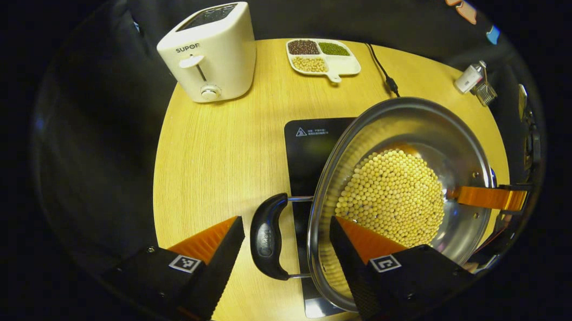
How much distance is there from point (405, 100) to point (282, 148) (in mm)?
187

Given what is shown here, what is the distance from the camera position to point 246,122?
0.900ft

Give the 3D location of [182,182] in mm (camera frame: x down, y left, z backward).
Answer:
(42, 168, -244)

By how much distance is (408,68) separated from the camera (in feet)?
1.060

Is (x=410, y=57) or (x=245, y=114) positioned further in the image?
(x=410, y=57)

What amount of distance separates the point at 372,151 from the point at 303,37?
414mm

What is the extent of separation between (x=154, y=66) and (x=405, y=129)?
0.544 m

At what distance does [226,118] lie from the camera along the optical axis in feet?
0.912

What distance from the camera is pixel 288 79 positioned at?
30.6 cm

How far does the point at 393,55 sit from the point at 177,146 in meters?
0.606

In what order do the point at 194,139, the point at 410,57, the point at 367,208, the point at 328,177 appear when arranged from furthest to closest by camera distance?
the point at 410,57 → the point at 194,139 → the point at 367,208 → the point at 328,177

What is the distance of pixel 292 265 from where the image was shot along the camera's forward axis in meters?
0.210

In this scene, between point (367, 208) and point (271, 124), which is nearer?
point (367, 208)

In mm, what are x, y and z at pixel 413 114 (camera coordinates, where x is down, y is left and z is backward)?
(-61, -157, -164)

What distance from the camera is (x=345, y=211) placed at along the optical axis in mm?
188

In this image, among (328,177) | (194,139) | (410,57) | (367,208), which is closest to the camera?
(328,177)

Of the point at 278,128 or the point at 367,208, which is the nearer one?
the point at 367,208

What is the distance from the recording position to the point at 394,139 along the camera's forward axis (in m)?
0.197

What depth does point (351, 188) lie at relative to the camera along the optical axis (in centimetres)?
19.7

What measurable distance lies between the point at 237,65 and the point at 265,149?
156mm

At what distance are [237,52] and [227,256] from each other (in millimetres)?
274

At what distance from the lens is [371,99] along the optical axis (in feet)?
0.935

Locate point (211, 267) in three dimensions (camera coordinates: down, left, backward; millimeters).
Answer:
(70, 42, -74)
